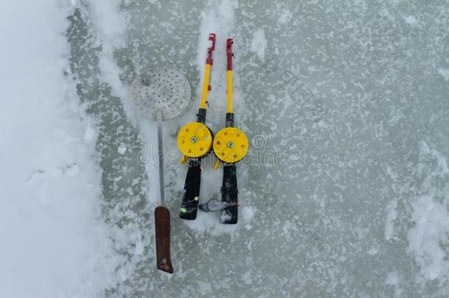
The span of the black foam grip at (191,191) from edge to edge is 1.1 inches.
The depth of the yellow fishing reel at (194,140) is 33.4 inches.
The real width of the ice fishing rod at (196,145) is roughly 2.5 inches.
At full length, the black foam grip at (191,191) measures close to 4.4 inches.
